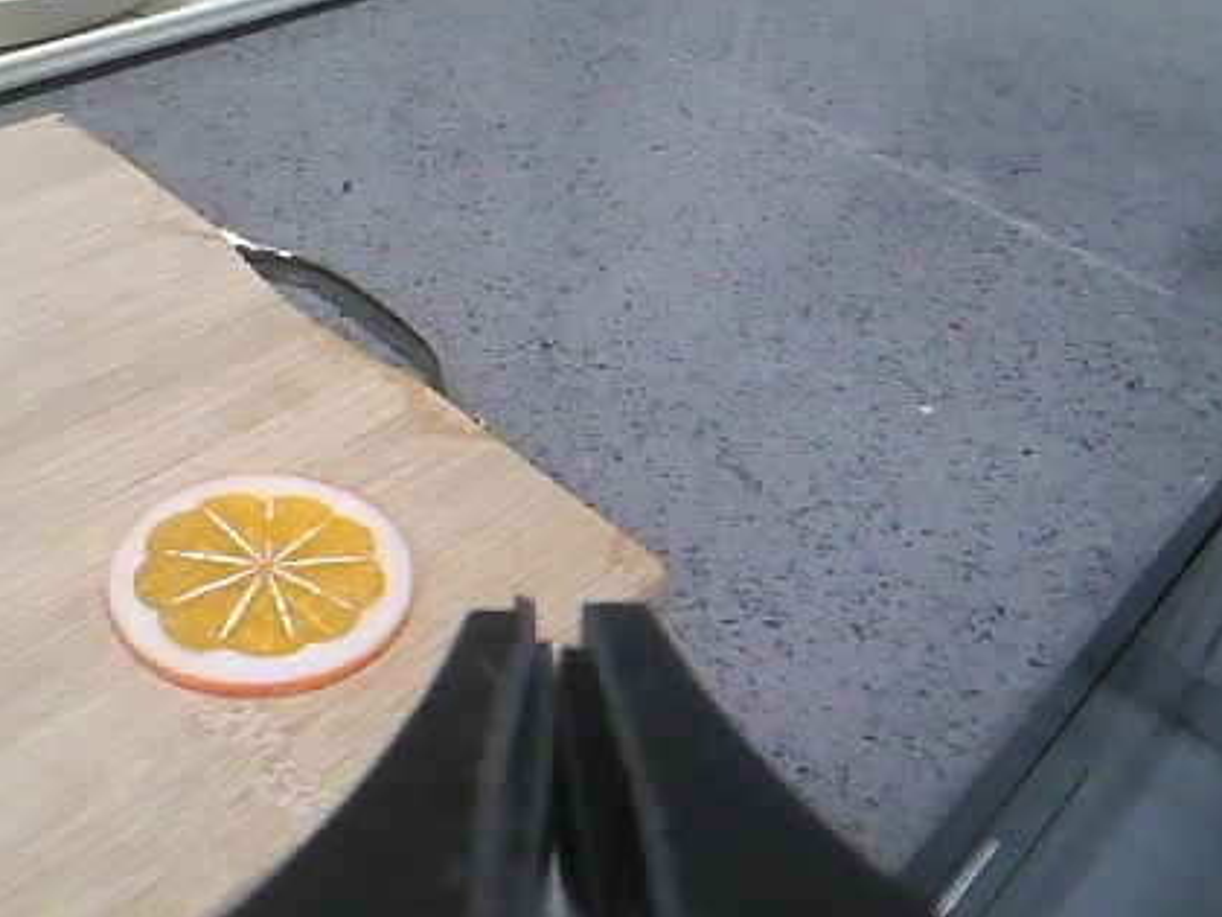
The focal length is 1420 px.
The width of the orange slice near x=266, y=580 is 6 cm.
